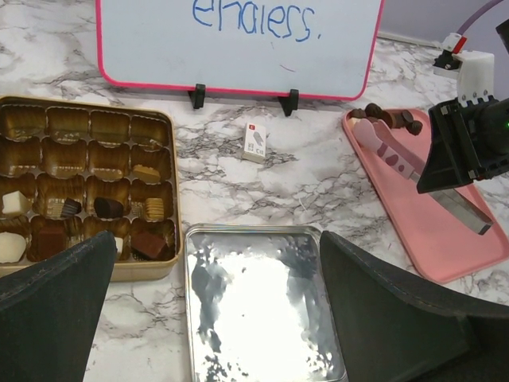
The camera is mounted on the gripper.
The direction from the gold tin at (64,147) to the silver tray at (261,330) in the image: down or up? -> Down
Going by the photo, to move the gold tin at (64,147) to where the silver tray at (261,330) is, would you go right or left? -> Right
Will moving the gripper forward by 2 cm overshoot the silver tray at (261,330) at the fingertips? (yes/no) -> No
